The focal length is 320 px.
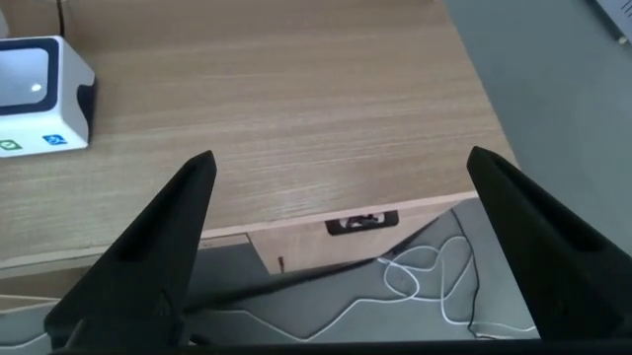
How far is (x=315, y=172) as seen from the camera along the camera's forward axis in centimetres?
38.9

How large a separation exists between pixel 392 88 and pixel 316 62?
0.372ft

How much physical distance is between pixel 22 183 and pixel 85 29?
241mm

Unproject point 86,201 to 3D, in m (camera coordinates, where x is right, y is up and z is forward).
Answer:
(-0.252, -0.029, 0.351)

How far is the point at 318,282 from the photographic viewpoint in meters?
1.04

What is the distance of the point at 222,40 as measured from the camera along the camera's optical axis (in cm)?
46.4

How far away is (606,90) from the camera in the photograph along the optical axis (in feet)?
4.96

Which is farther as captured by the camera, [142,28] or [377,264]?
[377,264]

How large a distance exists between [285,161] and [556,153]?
1.42 metres

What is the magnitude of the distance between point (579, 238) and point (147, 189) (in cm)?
38.1

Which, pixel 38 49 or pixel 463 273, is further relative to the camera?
pixel 463 273

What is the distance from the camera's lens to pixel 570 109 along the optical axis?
144.5 cm

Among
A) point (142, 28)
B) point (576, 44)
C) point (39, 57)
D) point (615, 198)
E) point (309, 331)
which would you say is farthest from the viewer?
point (576, 44)

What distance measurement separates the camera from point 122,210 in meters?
0.35

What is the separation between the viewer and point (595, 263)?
73mm

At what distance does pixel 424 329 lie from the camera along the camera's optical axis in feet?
3.29

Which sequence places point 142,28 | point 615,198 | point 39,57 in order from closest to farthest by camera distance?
point 39,57, point 142,28, point 615,198

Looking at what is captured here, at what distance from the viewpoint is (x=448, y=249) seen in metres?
1.13

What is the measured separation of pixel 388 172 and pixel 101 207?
33.1 cm

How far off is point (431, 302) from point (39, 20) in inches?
45.56

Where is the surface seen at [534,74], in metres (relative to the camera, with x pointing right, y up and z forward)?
(1.042, 0.482, 1.519)

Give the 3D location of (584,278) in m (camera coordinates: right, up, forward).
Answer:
(0.059, -0.023, 0.070)

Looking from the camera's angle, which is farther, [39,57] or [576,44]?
[576,44]
